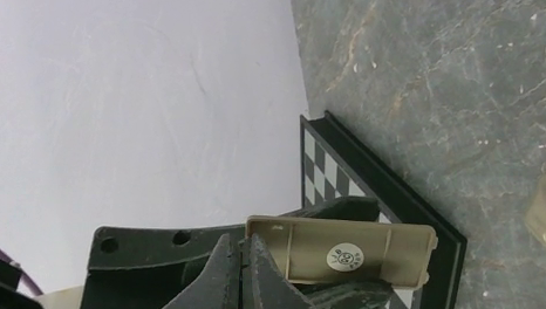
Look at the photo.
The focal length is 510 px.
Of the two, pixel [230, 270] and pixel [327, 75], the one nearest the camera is pixel [230, 270].
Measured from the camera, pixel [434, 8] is 43.7 cm away.
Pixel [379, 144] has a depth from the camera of 57.7 cm.
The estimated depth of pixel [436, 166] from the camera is 47.1 cm.
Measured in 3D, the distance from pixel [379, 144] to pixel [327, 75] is 14.7 cm.
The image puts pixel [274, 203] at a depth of 84.9 cm.
